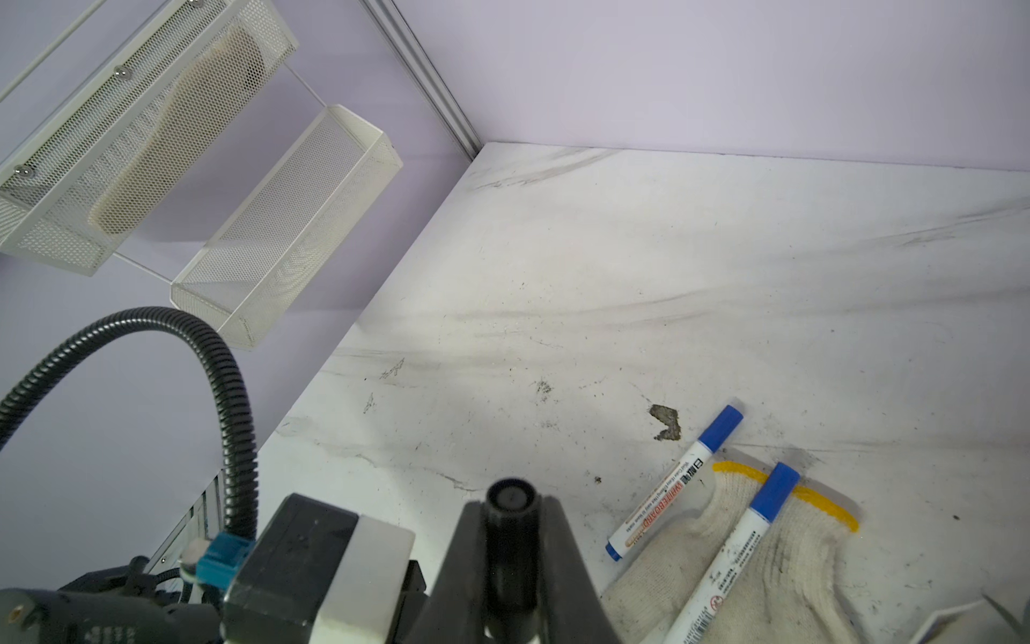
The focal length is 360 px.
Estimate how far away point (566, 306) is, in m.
0.410
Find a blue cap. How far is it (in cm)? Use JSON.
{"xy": [778, 488], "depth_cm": 22.8}
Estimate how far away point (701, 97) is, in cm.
36.2
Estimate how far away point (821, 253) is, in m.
0.296
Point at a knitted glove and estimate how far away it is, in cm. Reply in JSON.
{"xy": [781, 605], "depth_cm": 21.0}
